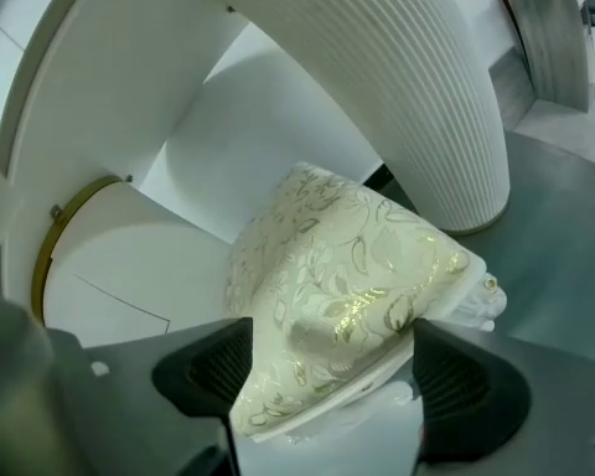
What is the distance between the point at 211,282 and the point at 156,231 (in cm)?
15.0

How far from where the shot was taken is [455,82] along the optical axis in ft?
0.475

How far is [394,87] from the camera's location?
7.04 inches

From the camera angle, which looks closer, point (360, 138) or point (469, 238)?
point (469, 238)

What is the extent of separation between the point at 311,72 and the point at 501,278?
57.0cm

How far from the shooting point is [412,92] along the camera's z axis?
17.4 centimetres

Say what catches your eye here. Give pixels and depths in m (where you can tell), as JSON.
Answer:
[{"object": "cream-and-gold floral cushion", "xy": [342, 272]}, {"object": "white ribbed pedestal", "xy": [404, 61], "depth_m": 0.146}]

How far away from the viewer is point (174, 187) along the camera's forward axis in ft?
1.991

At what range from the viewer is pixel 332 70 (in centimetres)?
19.9

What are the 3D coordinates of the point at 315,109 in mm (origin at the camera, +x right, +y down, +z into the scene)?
(45, -411, 523)

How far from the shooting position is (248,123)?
1.730 ft

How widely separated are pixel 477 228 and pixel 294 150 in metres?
0.597

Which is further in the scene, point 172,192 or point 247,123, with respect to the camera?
point 172,192

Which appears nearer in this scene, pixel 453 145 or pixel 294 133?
pixel 453 145

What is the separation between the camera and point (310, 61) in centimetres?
20.4

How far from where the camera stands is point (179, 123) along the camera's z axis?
0.492 metres

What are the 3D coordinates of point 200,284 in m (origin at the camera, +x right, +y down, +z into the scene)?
(-0.194, 0.092, 0.358)

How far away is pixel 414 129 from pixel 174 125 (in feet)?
2.115
